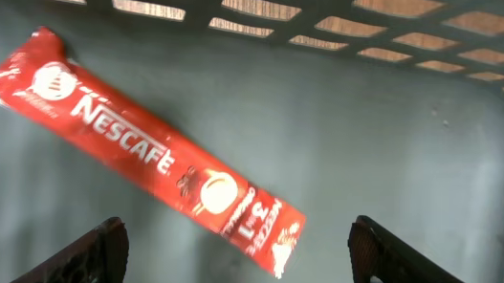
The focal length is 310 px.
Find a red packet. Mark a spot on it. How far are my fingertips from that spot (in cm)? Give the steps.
Where the fingertips would meet: pixel (238, 234), depth ≈ 9.5 cm
Red packet: pixel (39, 84), depth ≈ 13.5 cm
Ahead = object depth - fingertip depth = 13.5 - 9.5 = 4.0 cm
Right of the fingertips ≈ -8.7 cm
Down from the fingertips ≈ -5.1 cm
Straight-line distance = sqrt(ahead^2 + right^2 + down^2) = sqrt(4.0^2 + (-8.7)^2 + (-5.1)^2) = 10.8 cm
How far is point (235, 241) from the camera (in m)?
0.165
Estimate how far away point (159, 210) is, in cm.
15.3
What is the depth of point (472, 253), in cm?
21.0
